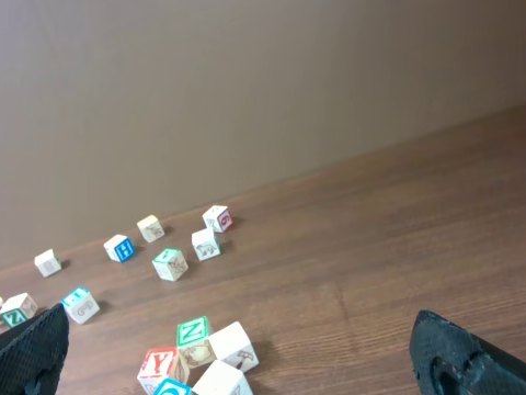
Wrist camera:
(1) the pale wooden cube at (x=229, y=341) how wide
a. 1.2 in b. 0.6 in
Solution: a.
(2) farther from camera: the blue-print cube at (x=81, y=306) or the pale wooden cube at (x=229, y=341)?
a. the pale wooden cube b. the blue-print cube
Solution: b.
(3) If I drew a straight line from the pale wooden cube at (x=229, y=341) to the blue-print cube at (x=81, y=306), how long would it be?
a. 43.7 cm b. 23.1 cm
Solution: b.
